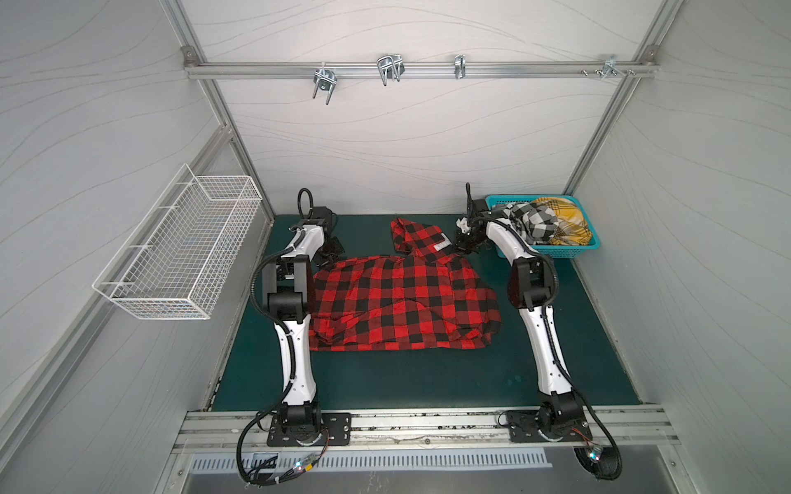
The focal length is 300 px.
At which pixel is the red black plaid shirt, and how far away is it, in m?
(422, 294), 1.003 m
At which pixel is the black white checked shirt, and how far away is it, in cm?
(541, 220), 107.0 cm
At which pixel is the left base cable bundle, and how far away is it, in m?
(267, 472), 0.701 m
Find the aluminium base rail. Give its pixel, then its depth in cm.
(200, 431), 76.1 cm
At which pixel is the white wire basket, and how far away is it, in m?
(176, 261), 0.698 m
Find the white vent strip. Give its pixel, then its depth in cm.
(199, 465), 70.5 cm
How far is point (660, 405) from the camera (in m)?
0.794
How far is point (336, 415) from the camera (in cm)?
76.7
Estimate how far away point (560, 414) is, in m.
0.657
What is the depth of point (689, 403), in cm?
71.3
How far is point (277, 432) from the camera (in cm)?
74.3
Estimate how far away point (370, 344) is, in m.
0.878
